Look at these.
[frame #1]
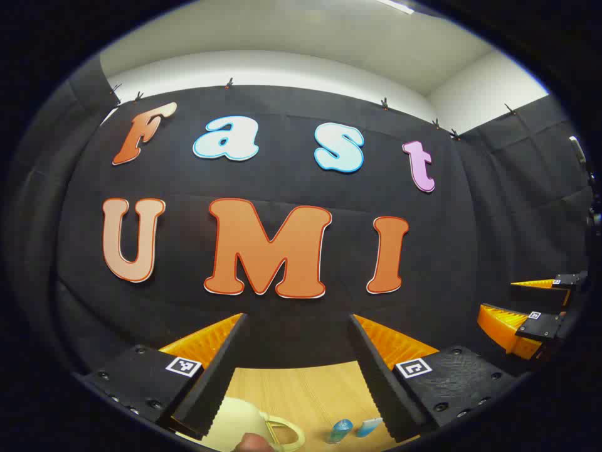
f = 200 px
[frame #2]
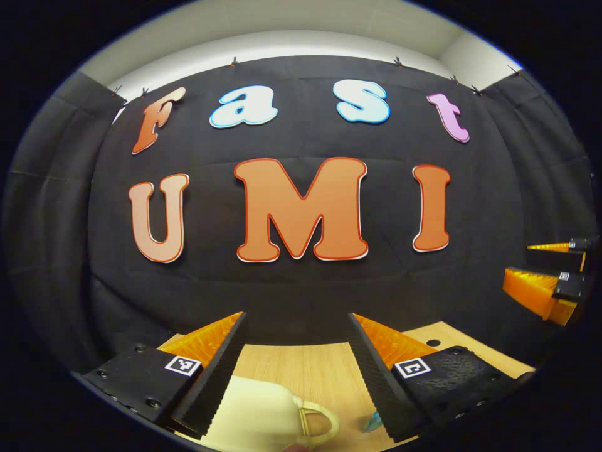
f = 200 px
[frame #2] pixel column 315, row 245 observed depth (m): 0.562
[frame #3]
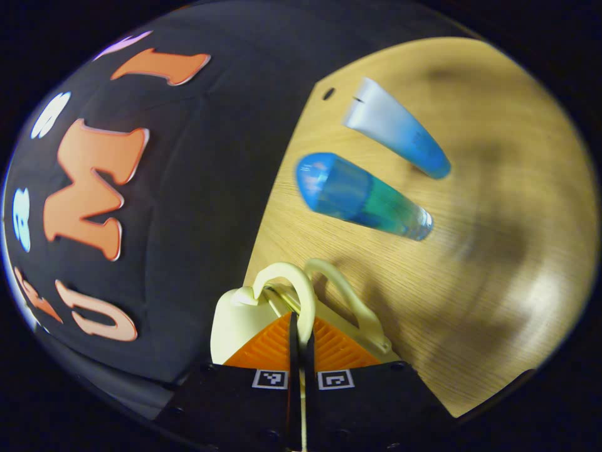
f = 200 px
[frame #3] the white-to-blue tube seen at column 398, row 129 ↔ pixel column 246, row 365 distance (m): 0.219
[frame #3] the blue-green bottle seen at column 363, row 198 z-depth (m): 0.133
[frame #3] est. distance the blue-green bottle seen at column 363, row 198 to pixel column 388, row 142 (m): 0.078
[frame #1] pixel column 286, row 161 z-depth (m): 0.630
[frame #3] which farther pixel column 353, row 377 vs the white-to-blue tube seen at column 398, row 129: white-to-blue tube seen at column 398, row 129
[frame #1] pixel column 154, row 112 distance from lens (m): 0.584
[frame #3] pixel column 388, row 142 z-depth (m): 0.157
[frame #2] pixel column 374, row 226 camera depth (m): 0.555
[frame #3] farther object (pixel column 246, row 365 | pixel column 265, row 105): pixel column 265, row 105
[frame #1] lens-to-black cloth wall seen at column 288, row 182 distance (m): 0.625
